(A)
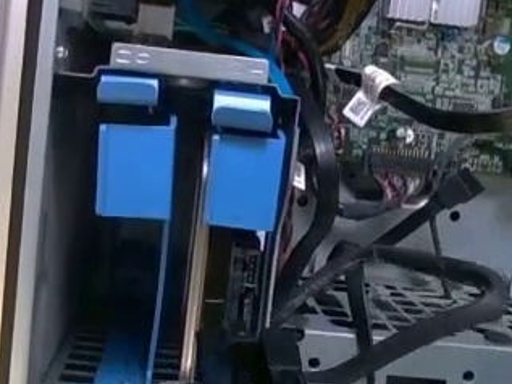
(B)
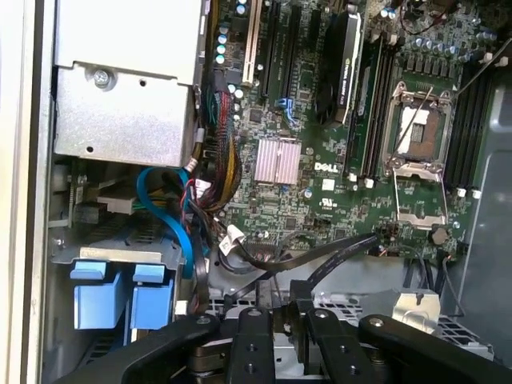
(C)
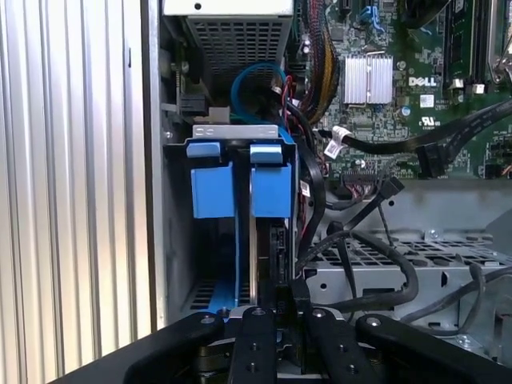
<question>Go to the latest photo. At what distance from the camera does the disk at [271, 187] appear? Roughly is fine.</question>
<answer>Around 17 cm.</answer>
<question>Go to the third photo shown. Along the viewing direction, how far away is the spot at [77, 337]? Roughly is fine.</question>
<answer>Around 33 cm.</answer>
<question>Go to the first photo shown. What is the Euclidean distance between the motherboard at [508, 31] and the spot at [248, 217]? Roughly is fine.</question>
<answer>Around 21 cm.</answer>
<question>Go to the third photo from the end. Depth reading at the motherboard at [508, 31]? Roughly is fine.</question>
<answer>Around 32 cm.</answer>
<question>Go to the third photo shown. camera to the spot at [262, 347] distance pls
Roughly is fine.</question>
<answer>Around 9 cm.</answer>
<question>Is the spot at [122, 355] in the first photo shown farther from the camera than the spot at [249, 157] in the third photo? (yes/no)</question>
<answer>Yes.</answer>
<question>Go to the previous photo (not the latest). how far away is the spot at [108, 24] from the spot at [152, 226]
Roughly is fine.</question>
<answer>Around 14 cm.</answer>
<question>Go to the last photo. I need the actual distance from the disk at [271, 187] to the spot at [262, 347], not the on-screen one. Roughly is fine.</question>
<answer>Around 9 cm.</answer>
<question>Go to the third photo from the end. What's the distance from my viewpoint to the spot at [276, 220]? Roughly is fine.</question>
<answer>Around 19 cm.</answer>
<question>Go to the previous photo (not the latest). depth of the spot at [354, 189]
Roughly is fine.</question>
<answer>Around 33 cm.</answer>
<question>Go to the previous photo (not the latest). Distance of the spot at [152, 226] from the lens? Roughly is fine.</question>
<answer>Around 25 cm.</answer>
